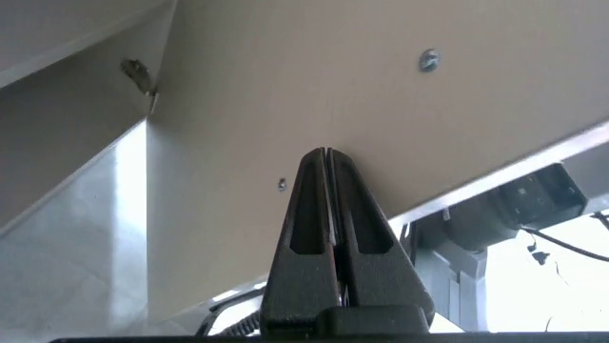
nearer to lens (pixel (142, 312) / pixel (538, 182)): Pixel (538, 182).
